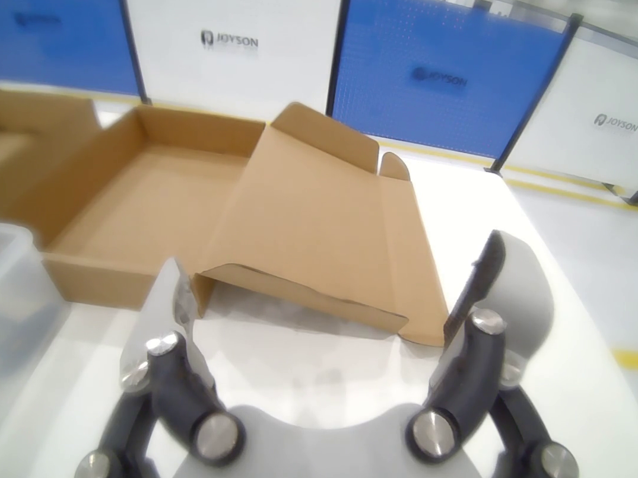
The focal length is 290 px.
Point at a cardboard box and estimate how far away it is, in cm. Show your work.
Pixel: (288, 209)
Opposite edges: (39, 184), (424, 231)
Size in the image = √((424 − 39)² + (231 − 184)²) = 388 px
Real size ≈ 48.5 cm
Depth = focal length × real size ÷ size in the image = 290 × 48.5 ÷ 388 = 36.2 cm
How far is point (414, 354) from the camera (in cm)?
29.1
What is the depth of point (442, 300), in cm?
34.1
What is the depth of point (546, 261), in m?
0.42
